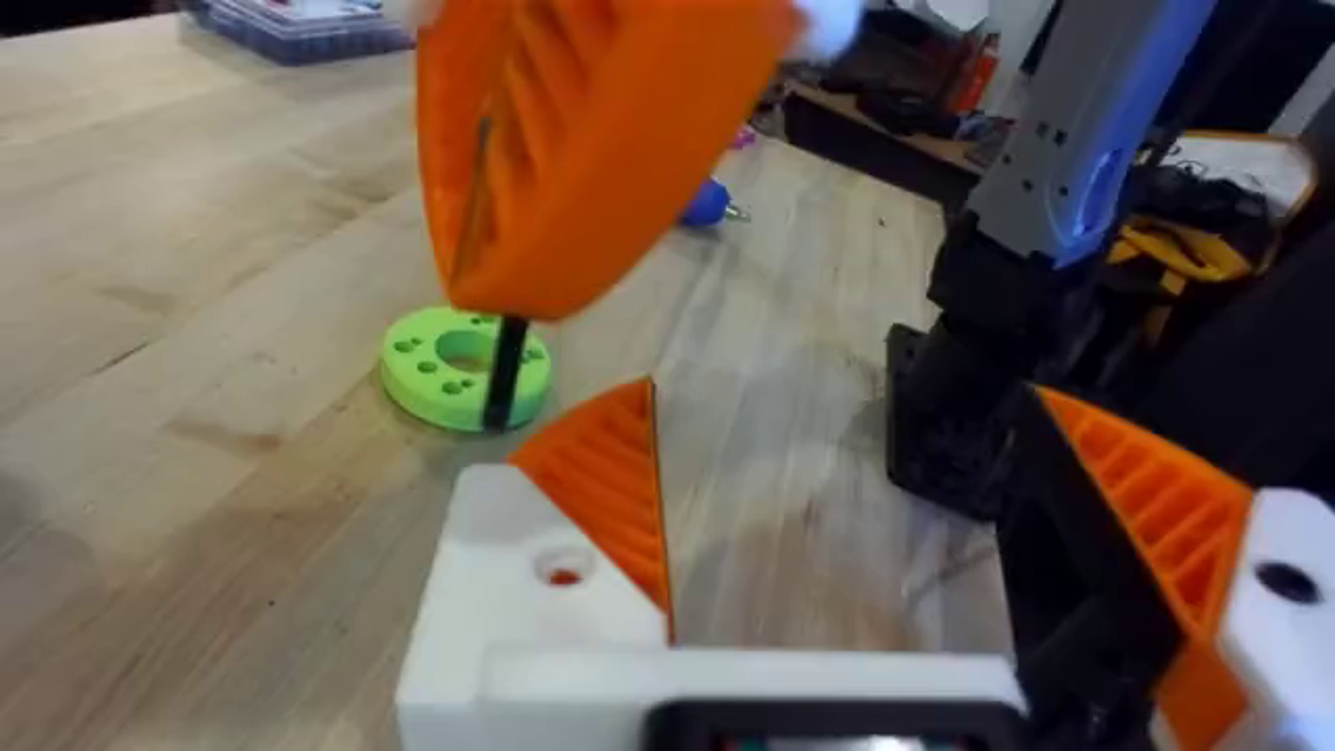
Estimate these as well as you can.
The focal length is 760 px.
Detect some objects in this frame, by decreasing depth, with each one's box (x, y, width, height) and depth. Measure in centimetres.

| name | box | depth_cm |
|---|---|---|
| blue screwdriver | [678, 179, 73, 48] | 63.3 |
| green plastic ring | [380, 307, 171, 125] | 38.3 |

